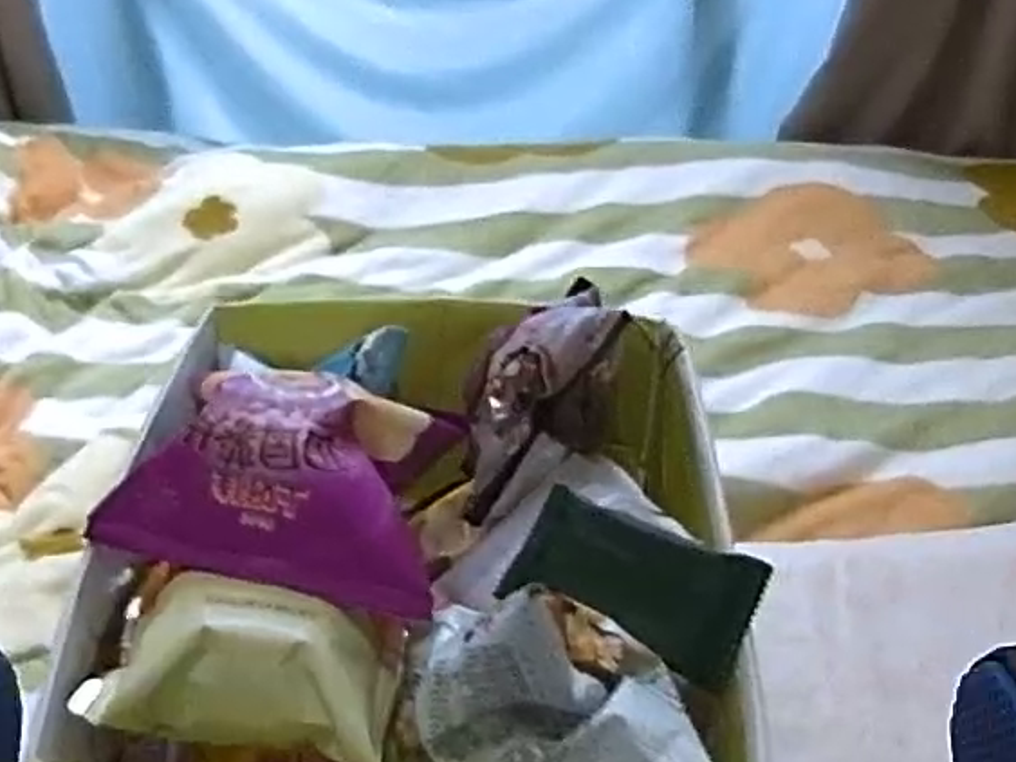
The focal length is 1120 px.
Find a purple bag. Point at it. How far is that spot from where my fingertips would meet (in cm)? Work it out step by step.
Where the fingertips would meet: at (492, 630), depth ≈ 13.1 cm
Purple bag: at (277, 495), depth ≈ 35.9 cm
Forward = object depth - fingertip depth = 35.9 - 13.1 = 22.8 cm
Right of the fingertips ≈ -7.1 cm
Down from the fingertips ≈ 1.6 cm
Total distance = √(forward² + right² + down²) = √(22.8² + (-7.1)² + 1.6²) = 23.9 cm
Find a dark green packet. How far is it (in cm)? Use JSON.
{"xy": [641, 593], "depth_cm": 35.8}
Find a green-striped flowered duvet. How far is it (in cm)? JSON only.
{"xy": [854, 291], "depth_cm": 105.0}
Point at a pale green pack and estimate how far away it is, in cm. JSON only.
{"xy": [251, 672], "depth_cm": 33.1}
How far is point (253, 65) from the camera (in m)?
1.376
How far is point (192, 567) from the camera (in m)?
0.357
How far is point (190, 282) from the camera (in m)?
1.042
